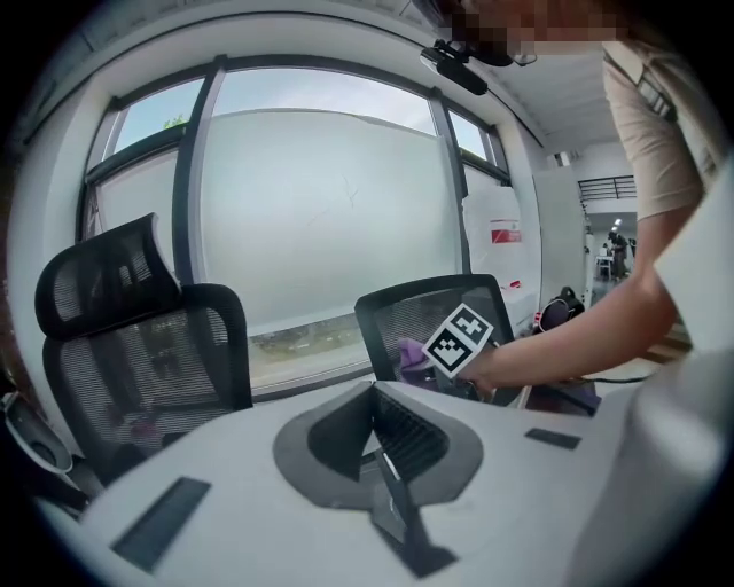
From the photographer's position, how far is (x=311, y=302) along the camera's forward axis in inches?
36.29

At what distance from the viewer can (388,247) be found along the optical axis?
1048 millimetres

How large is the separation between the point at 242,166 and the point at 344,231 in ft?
2.241

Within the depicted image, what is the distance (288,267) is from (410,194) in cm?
90.9

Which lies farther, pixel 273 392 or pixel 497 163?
pixel 497 163

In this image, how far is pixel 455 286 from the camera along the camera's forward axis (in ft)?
1.533

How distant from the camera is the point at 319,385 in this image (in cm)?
94.8

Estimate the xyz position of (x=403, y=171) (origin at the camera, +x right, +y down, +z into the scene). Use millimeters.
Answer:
(238, -841, 1012)

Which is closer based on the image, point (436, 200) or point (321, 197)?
point (321, 197)

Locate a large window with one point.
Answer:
(322, 206)

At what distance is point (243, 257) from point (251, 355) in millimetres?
545

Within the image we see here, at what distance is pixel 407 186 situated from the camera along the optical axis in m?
1.039

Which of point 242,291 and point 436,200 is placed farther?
point 436,200

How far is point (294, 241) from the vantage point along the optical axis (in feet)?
2.776

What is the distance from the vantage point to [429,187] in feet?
3.613

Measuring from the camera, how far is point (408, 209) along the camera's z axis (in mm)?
1066

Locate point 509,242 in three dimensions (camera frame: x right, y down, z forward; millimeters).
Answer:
(648, -240, 640)

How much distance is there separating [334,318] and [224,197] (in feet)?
2.964
